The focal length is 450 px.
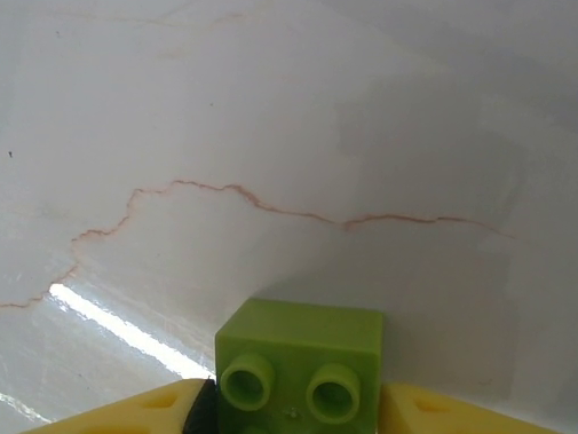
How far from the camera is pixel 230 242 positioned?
0.101 metres

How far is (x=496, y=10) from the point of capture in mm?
81

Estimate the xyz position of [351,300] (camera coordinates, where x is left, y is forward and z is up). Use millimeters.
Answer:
(-14, 97, -18)

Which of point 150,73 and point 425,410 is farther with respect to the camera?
point 150,73

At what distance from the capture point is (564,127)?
82 mm

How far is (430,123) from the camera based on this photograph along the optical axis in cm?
8.7

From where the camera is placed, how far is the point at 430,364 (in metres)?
0.095

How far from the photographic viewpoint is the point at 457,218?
0.089 meters

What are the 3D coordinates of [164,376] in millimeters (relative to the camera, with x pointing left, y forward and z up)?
(32, 112, -40)

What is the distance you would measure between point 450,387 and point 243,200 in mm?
61

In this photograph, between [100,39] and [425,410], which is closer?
[425,410]

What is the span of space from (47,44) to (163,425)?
0.086 m

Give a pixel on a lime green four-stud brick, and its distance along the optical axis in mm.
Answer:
(299, 394), 85 mm

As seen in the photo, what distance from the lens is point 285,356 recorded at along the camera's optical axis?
0.084 metres

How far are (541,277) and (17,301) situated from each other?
12.6 centimetres

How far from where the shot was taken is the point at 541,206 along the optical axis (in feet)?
0.279

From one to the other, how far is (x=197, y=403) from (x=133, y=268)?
0.137 feet
